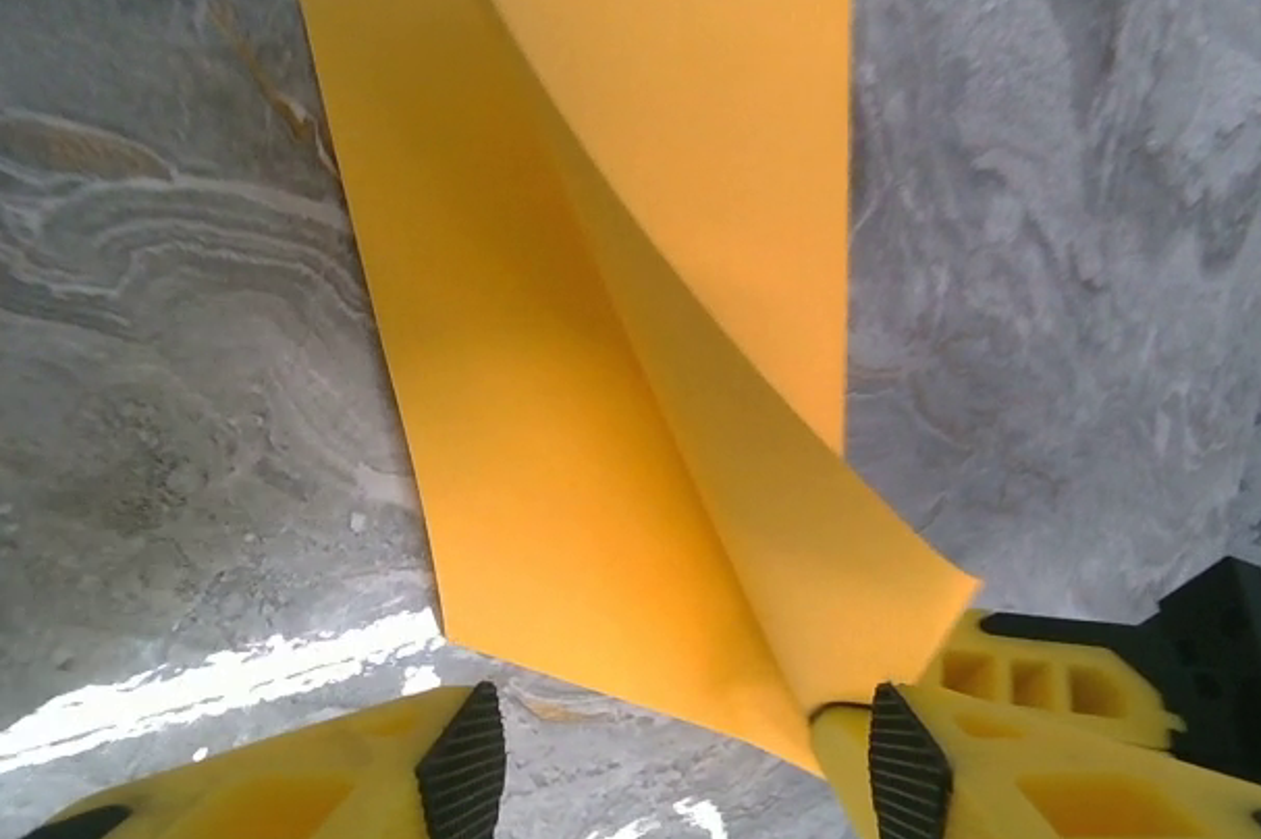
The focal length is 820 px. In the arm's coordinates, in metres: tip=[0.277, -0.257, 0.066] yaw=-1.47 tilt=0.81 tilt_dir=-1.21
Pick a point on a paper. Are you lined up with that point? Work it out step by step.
Paper: at (593, 173)
Going straight down, the gripper lands at: (444, 581)
Offset right in the image ≈ 0.024 m
Offset up in the image ≈ 0.063 m
Image right, in the arm's axes = (cos(yaw), sin(yaw)) = (cos(-1.47), sin(-1.47)) = (0.101, -0.995)
Image up, in the arm's axes = (-sin(yaw), cos(yaw)) = (0.995, 0.101)
Move = offset right × image right + offset up × image up = 0.024 × (0.101, -0.995) + 0.063 × (0.995, 0.101) = (0.065, -0.018) m
New position = tip + move = (0.277, -0.257) + (0.065, -0.018) = (0.342, -0.275) m
Length of the move = √(0.065² + (-0.018)²) = 0.067 m
Lined up (within 0.02 m)? 0.067 ≥ 0.02, so no
